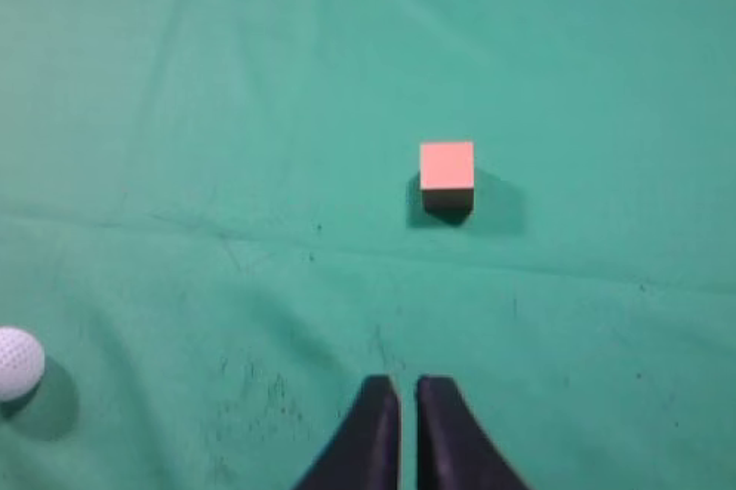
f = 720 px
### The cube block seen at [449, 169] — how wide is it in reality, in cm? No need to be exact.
3 cm.

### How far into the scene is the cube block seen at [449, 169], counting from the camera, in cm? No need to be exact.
42 cm.

